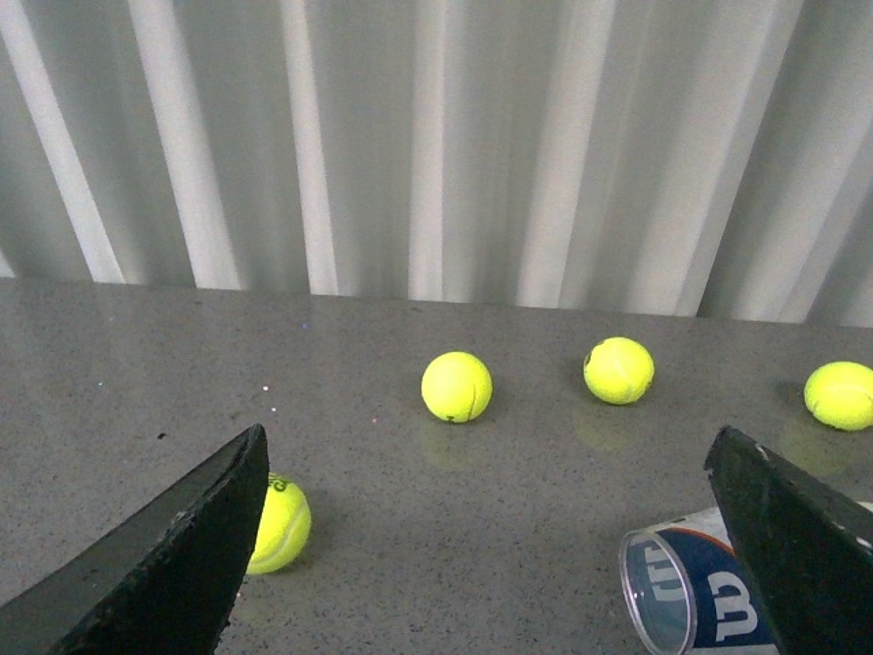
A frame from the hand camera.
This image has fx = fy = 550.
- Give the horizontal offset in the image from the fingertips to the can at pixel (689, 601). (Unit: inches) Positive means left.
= -5.1
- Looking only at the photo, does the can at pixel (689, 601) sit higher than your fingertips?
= no
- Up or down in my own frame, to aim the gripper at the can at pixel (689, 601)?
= down
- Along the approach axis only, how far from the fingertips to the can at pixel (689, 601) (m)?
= 0.104
